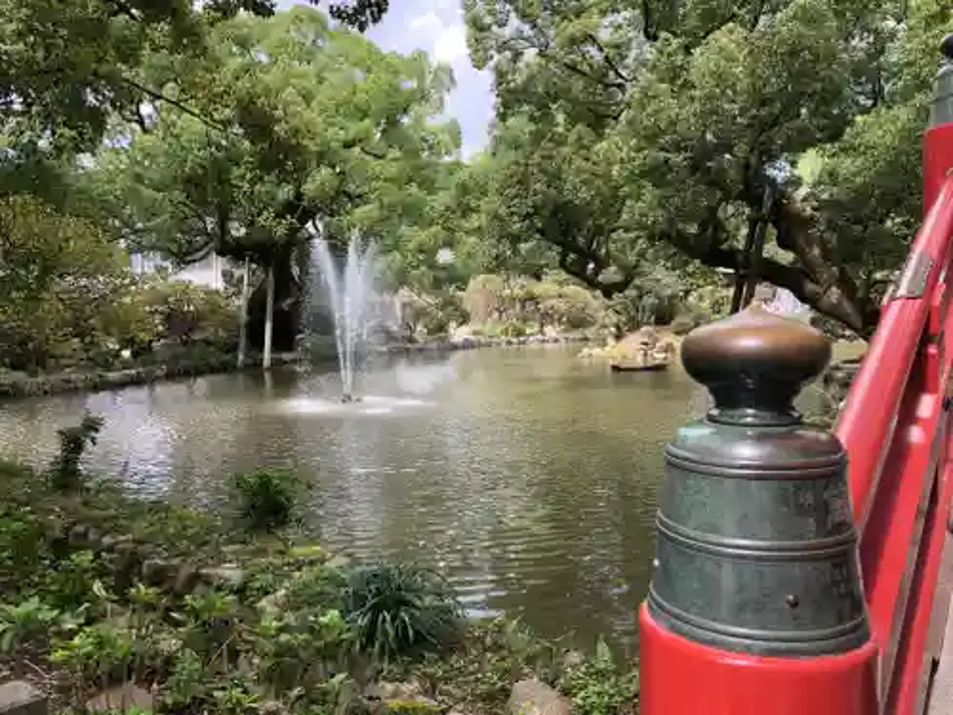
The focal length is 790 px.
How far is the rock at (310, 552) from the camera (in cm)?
462.5
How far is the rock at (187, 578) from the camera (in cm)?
398.2
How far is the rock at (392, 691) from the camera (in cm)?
292.9
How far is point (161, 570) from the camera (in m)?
4.070
